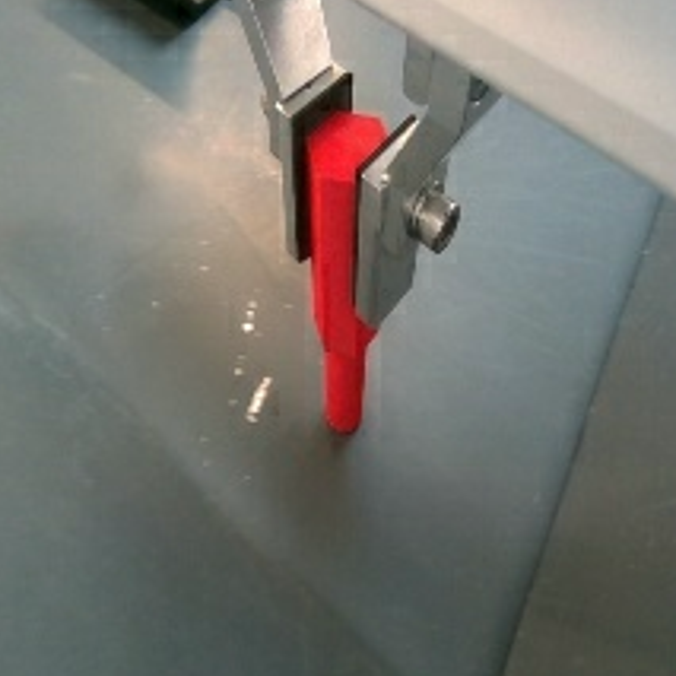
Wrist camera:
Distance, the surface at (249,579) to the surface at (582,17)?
Around 5.7 in.
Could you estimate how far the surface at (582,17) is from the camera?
I'd estimate 2.5 in.
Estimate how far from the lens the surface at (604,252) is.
Somewhere near 9.7 in.
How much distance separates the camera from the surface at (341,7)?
Roughly 12.6 in.
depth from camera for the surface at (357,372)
Approximately 7.1 in.
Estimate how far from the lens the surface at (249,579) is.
About 6.3 in.
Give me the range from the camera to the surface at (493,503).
The surface at (493,503) sits about 7.6 in away.
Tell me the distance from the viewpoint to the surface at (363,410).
The depth is 8.1 in.
